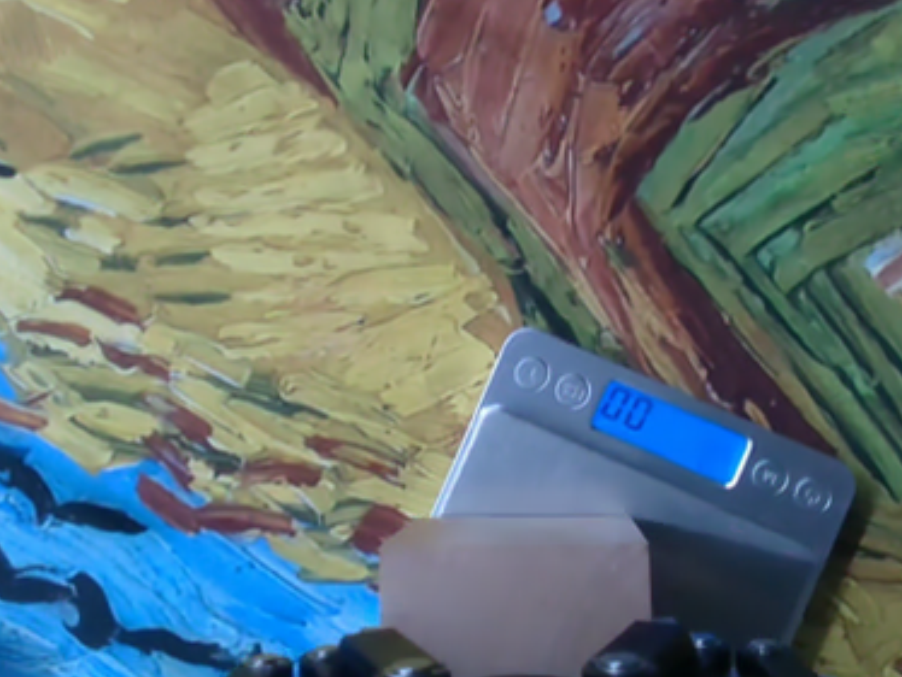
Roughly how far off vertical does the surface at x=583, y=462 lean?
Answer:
88 degrees.
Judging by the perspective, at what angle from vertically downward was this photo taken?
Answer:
9 degrees.
